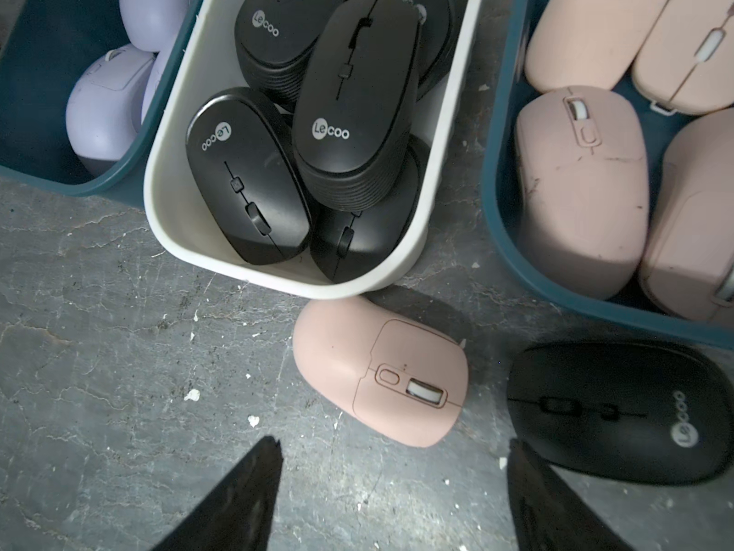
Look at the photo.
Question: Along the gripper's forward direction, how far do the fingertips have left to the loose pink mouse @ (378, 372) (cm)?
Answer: approximately 5.7 centimeters

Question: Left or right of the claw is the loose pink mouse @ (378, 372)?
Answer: left

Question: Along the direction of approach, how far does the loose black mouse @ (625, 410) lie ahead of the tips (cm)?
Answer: approximately 3.5 centimeters

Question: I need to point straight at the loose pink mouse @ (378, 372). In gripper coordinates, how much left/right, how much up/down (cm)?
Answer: left 1.0 centimeters and down 2.3 centimeters

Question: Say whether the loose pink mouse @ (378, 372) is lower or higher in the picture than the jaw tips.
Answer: higher

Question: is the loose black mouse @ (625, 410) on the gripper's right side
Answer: yes

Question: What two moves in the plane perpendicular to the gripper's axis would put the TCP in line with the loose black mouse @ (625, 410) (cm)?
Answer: right 10.0 centimeters and down 2.2 centimeters

